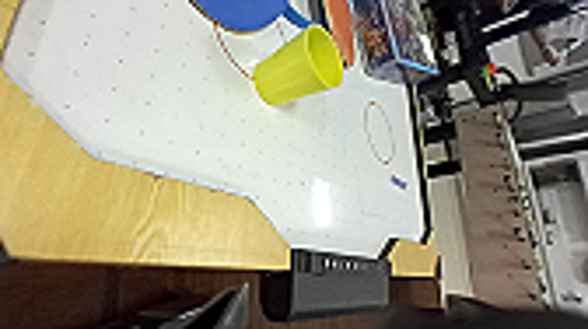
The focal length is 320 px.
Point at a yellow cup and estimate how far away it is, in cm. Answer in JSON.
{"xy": [299, 71], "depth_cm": 33.4}
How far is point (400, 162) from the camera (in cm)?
68.5
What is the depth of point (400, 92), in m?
0.79
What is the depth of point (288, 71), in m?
0.34
